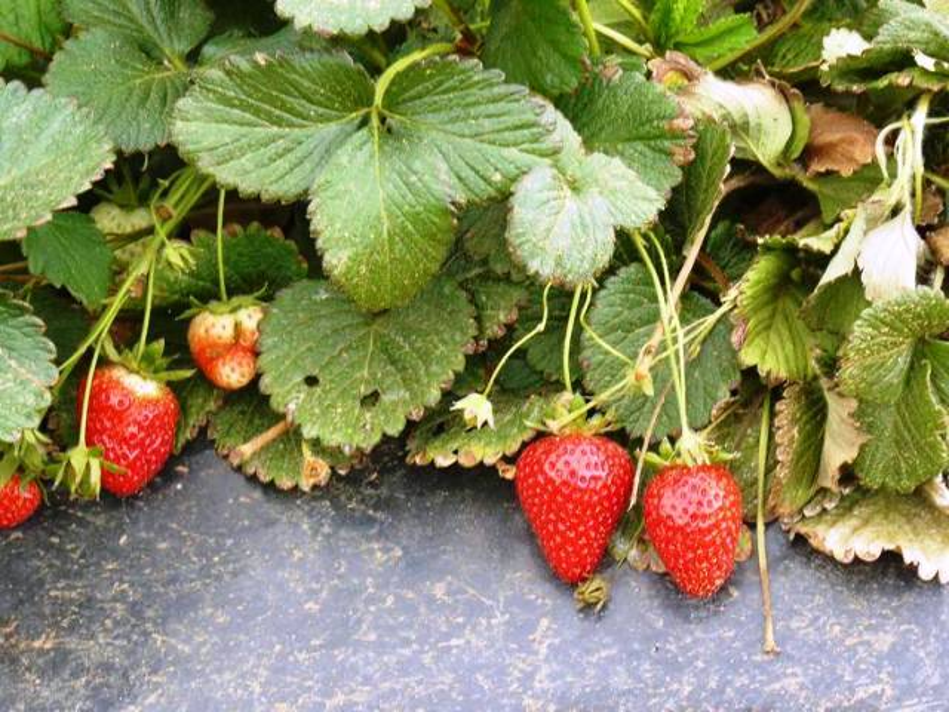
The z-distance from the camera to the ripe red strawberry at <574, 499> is 24.5 in.
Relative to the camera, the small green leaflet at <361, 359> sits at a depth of 26.3 in.
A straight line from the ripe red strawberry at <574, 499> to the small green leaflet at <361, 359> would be 3.4 in long.
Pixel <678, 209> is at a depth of 26.7 in.
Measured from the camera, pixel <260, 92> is 25.0 in away.
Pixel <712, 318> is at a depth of 25.9 in.
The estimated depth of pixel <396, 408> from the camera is 26.0 in.
